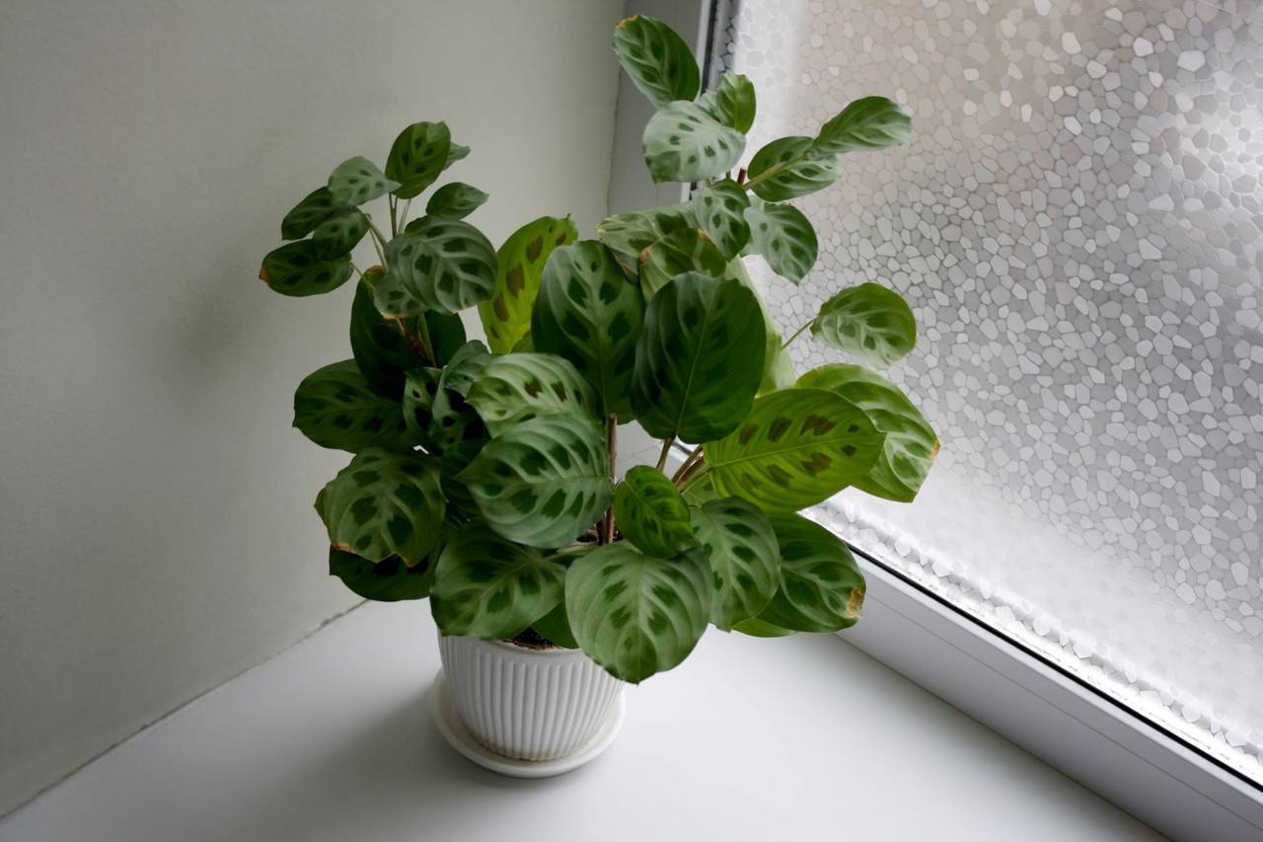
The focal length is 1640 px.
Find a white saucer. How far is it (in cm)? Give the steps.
Pixel: (513, 764)
Edge pixels: (440, 728), (601, 751)
Apparent span = √((601 - 440)² + (751 - 728)²) = 163 px
Actual span ≈ 12.2 cm
Depth = focal length · actual span / apparent span = 1640 · 12.2 / 163 = 122.7 cm
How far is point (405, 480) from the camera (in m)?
1.034
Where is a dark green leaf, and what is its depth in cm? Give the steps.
Pixel: (591, 320)
Edge pixels: (567, 246), (621, 417)
Apparent span = √((621 - 567)² + (417 - 246)²) = 179 px
Actual span ≈ 11.2 cm
Depth = focal length · actual span / apparent span = 1640 · 11.2 / 179 = 102.6 cm
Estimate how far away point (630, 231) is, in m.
1.054
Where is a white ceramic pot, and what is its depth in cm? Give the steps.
Pixel: (528, 697)
Edge pixels: (443, 671), (610, 717)
Apparent span = √((610 - 443)² + (717 - 671)²) = 173 px
Actual span ≈ 12.1 cm
Depth = focal length · actual span / apparent span = 1640 · 12.1 / 173 = 114.7 cm
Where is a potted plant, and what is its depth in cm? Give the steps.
Pixel: (564, 391)
Edge pixels: (443, 664), (868, 98)
Apparent span = √((868 - 443)² + (664 - 98)²) = 708 px
Actual span ≈ 44.6 cm
Depth = focal length · actual span / apparent span = 1640 · 44.6 / 708 = 103.3 cm
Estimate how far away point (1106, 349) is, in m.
1.182
